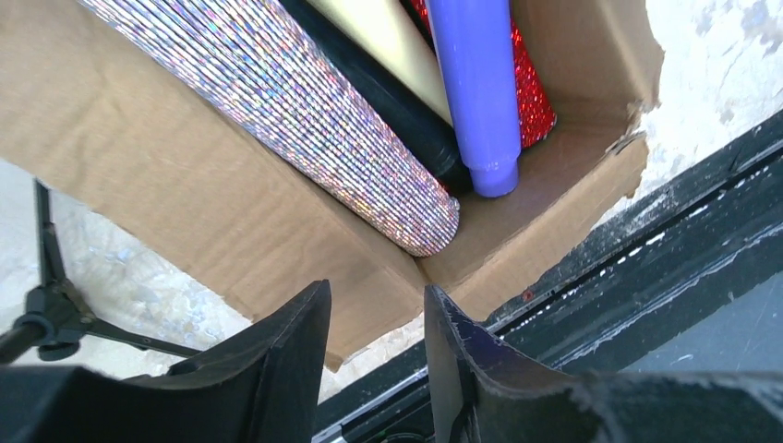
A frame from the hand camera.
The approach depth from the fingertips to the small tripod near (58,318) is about 4.1 cm.
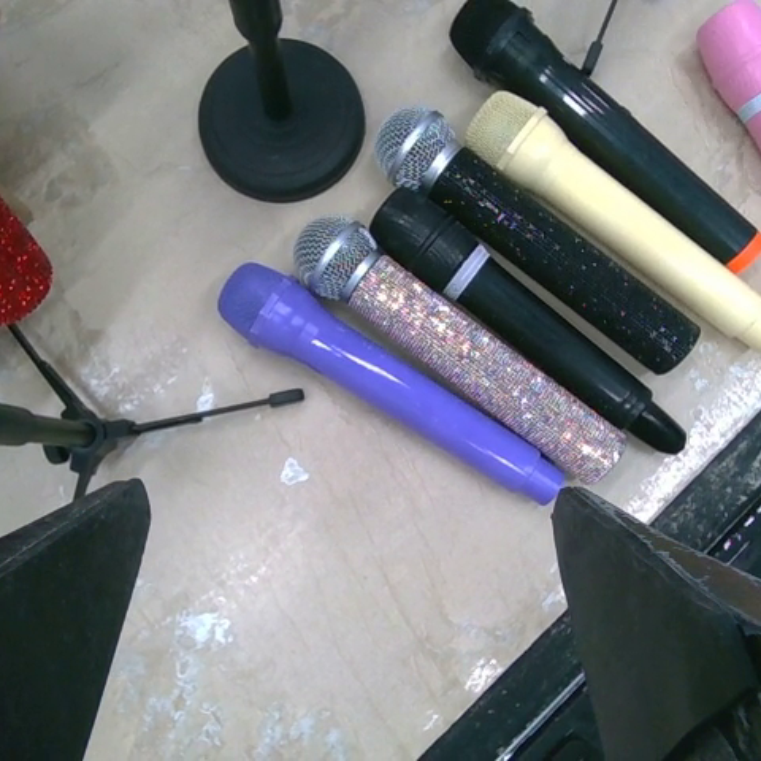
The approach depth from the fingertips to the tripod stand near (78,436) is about 14.6 cm.
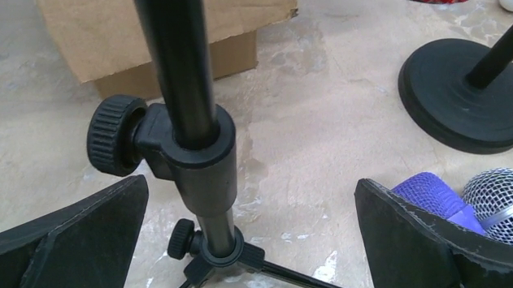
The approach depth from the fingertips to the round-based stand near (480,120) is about 10.1 cm.
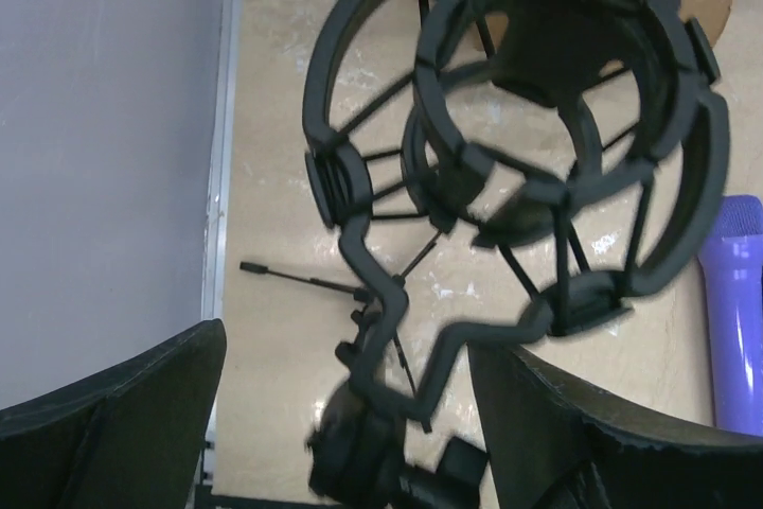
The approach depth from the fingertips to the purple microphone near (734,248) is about 15.0 cm.
